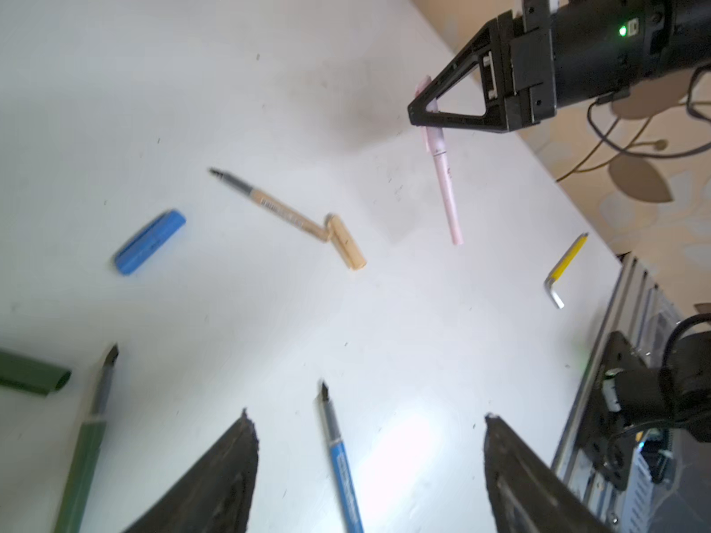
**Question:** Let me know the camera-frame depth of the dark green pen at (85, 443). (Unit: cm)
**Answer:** approx. 18.1 centimetres

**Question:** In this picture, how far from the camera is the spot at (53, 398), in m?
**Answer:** approx. 0.190 metres

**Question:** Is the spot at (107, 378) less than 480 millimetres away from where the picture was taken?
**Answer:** yes

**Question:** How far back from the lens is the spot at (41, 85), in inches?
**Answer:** approx. 10.1 inches

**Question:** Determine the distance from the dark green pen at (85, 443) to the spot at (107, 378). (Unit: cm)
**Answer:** approx. 3.3 centimetres

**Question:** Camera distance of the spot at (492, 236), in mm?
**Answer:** approx. 402 millimetres

